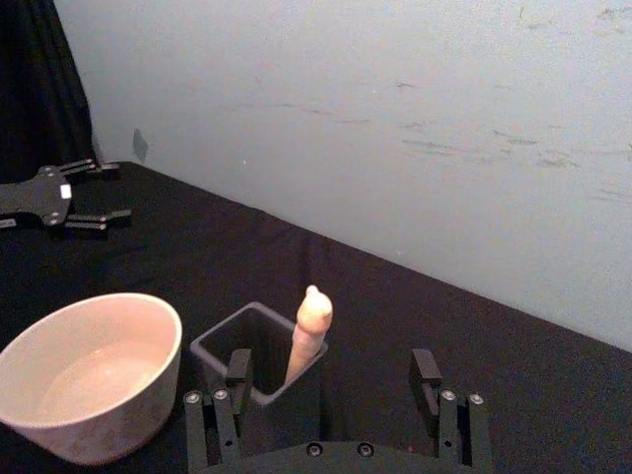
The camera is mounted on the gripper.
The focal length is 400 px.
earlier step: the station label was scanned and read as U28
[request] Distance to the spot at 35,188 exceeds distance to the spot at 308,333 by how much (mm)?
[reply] around 187 mm
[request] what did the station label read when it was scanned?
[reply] the station label read U28.
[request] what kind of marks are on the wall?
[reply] faint scuffs and scratches
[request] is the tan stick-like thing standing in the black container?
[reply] yes, it's sticking up out of the black container.
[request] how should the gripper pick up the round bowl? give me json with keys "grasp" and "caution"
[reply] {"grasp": "pinch the rim with one finger inside and one outside", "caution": "keep it level and don't knock the container next to it"}
